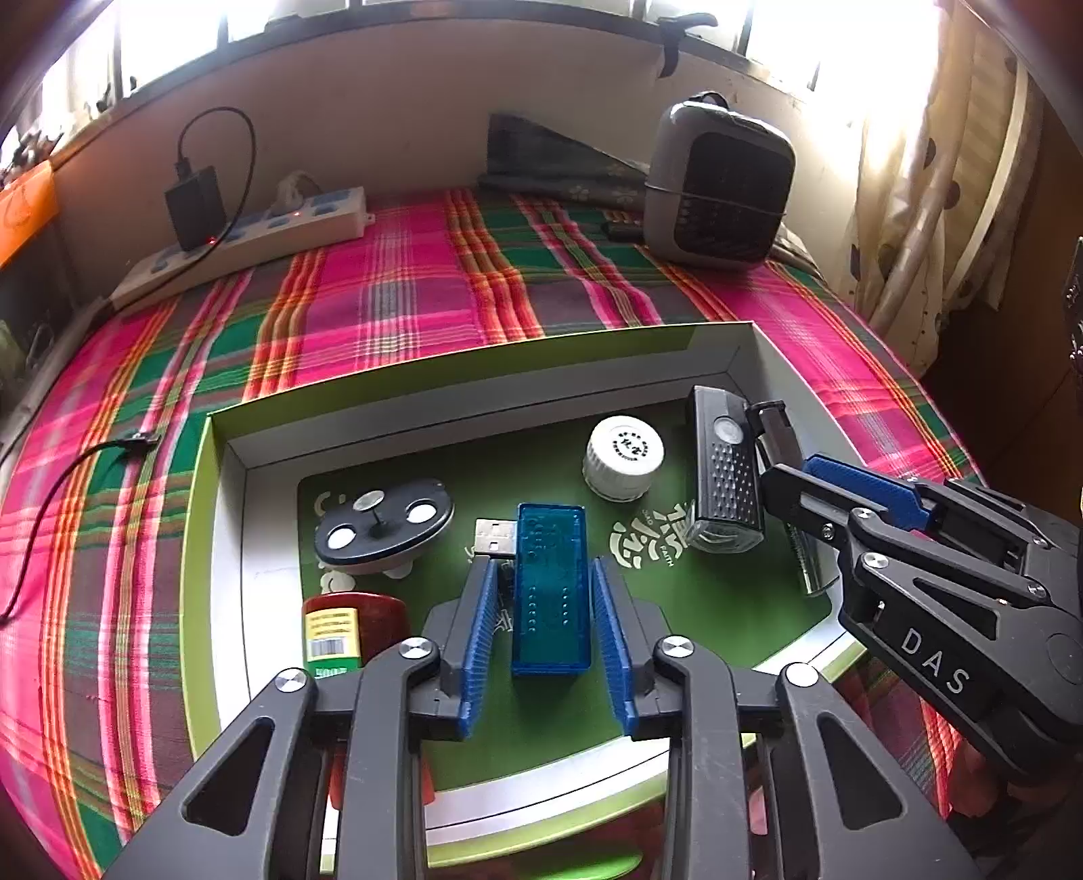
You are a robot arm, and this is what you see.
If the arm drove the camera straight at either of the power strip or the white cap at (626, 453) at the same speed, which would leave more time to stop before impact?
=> the power strip
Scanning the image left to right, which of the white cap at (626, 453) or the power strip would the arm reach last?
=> the white cap
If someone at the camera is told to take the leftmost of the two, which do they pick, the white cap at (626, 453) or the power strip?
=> the power strip
